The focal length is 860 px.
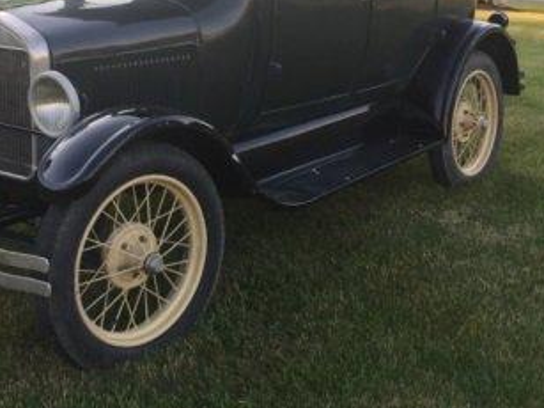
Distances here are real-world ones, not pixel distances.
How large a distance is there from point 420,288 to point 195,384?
1.30 m

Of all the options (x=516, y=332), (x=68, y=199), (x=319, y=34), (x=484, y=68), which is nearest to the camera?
(x=68, y=199)

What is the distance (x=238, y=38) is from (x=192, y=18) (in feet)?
0.84

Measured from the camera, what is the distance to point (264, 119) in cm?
440

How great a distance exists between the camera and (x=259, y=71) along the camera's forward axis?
4.21 m

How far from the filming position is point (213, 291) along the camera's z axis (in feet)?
12.4

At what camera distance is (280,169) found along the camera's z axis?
179 inches

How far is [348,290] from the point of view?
403 centimetres

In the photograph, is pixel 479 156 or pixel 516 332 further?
pixel 479 156

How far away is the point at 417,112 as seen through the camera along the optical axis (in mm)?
5285

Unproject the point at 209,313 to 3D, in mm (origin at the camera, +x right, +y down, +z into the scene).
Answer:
(-273, 472, 3799)

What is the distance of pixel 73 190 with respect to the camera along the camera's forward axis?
9.97 feet

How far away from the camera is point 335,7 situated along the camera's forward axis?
4461mm

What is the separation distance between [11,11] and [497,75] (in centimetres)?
352

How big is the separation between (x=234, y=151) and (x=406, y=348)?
1154 mm

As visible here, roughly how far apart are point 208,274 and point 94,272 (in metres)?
0.49

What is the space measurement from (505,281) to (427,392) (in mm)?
1146

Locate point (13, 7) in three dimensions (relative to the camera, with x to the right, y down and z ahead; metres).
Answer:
(-1.17, -0.88, 3.75)

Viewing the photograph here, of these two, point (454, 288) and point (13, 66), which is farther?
point (454, 288)

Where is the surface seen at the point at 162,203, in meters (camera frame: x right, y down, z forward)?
(-0.46, 0.00, 3.61)

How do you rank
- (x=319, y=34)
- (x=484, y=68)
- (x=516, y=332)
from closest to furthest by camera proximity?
(x=516, y=332) < (x=319, y=34) < (x=484, y=68)

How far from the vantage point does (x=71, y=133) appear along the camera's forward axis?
322cm

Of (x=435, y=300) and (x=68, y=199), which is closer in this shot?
(x=68, y=199)
